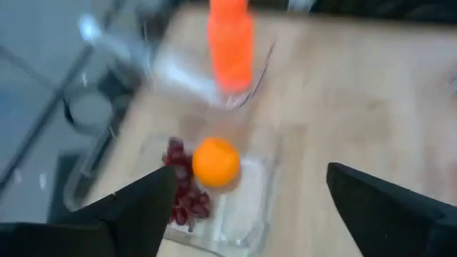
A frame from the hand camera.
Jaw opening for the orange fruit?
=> ~7.2 centimeters
